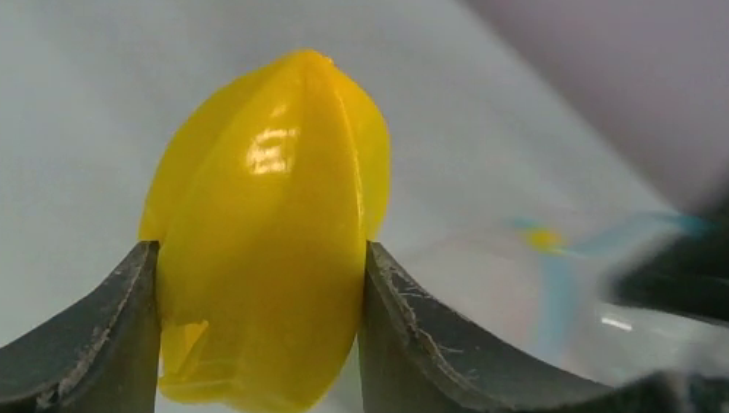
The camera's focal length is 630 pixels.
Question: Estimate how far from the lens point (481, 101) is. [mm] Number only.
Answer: 718

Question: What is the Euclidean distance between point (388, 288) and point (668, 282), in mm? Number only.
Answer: 285

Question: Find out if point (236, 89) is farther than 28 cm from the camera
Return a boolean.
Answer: False

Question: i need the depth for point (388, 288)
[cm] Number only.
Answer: 11.5

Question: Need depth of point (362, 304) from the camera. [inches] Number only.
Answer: 5.4

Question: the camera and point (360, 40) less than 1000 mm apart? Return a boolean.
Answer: True

